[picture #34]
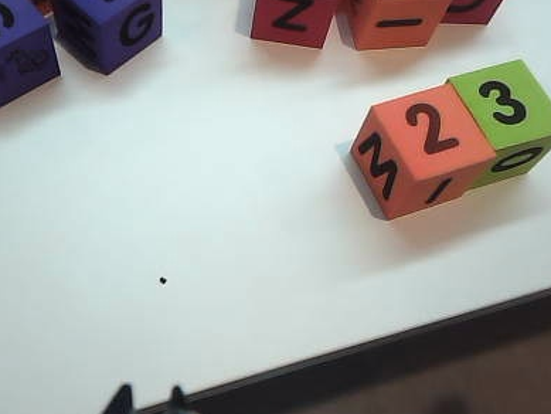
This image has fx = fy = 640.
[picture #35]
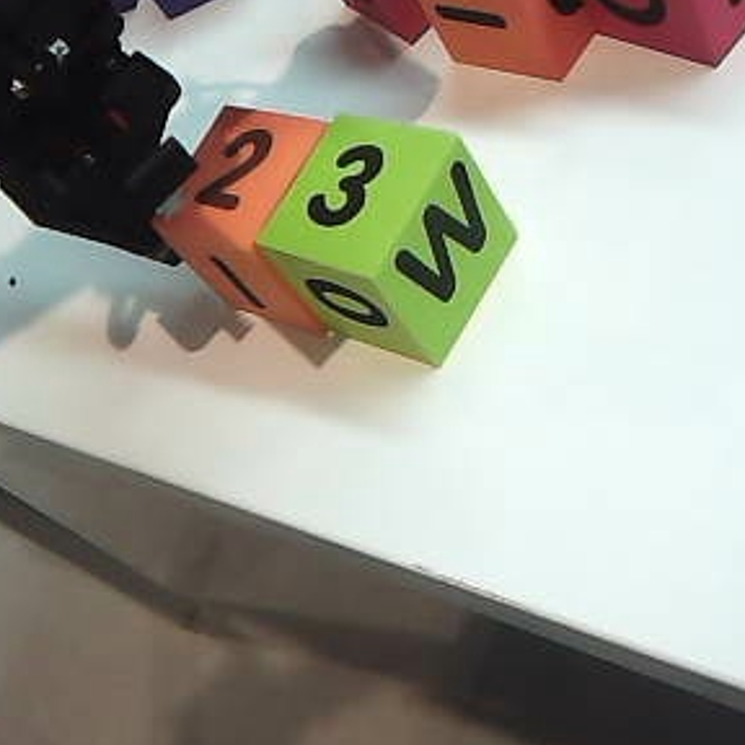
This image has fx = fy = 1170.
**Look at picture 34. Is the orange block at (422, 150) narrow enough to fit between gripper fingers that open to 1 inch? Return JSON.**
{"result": false}

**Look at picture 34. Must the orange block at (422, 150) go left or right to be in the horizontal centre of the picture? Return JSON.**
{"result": "left"}

